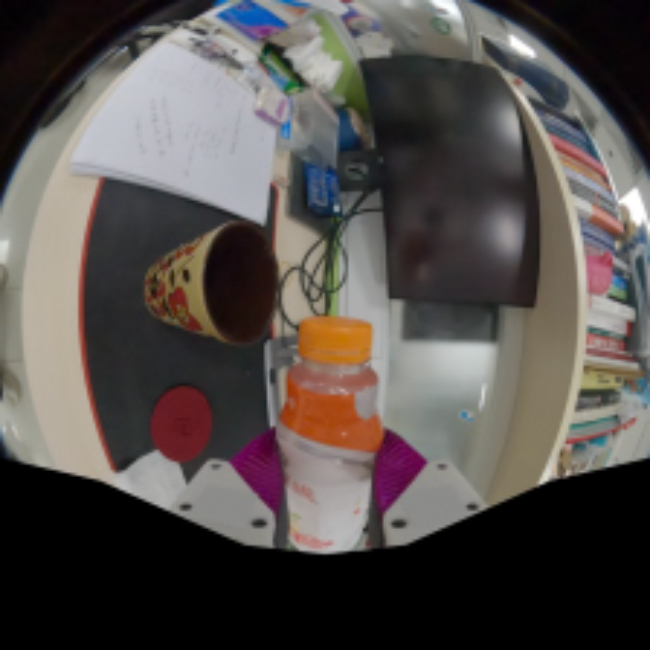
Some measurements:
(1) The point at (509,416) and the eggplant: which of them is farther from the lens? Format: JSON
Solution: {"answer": null}
